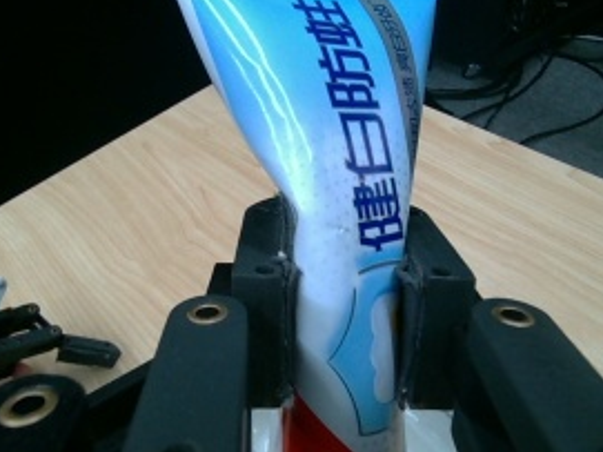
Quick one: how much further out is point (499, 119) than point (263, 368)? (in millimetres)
Approx. 1401 millimeters

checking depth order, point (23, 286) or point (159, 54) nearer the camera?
Point (23, 286)

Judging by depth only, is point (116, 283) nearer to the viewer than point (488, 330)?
No

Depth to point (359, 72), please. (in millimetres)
Approx. 81 millimeters

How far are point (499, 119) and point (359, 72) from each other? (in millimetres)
Approx. 1551 millimeters

